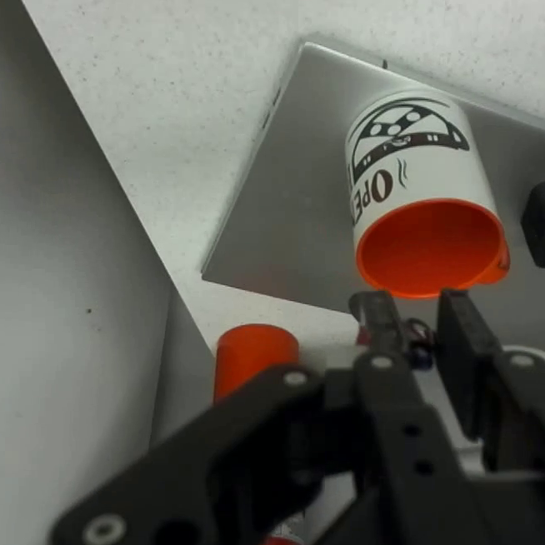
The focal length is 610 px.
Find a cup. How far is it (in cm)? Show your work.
Location: (429, 235)
Endpoints: (350, 209), (486, 178)
Span in the image = sqrt((486 - 350)**2 + (209 - 178)**2) = 139 px
Physical span ~ 7.7 cm
Depth = focal length * physical span / span in the image = 610 * 7.7 / 139 = 33.8 cm
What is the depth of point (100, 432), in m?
0.511
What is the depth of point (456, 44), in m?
0.371
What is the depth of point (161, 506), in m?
0.088
